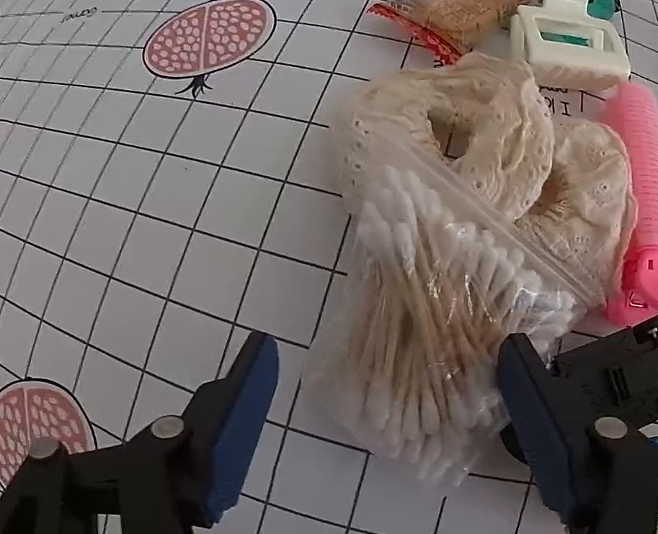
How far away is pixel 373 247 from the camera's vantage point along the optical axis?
123 millimetres

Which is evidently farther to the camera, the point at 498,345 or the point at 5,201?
the point at 5,201

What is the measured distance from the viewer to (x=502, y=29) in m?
0.180

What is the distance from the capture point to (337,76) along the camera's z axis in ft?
0.601

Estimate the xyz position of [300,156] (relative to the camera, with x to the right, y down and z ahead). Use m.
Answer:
(-0.012, -0.044, 0.173)

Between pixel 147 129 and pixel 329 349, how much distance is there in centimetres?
13.2

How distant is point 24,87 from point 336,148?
20.8 cm

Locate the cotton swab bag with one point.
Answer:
[430,310]

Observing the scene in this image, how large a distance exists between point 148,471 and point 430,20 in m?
0.189

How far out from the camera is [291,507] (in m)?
0.135

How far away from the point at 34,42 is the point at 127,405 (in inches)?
9.45

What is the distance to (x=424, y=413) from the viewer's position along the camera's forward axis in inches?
4.68

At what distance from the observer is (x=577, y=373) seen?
0.385 ft

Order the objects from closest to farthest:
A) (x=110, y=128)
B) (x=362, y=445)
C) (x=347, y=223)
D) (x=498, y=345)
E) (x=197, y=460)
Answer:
1. (x=197, y=460)
2. (x=498, y=345)
3. (x=362, y=445)
4. (x=347, y=223)
5. (x=110, y=128)

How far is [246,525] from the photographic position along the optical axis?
0.440ft

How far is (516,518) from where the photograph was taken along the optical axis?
0.126 meters

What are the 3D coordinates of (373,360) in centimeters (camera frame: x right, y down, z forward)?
(1.2, 2.6, 12.1)

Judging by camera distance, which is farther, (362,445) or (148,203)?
(148,203)
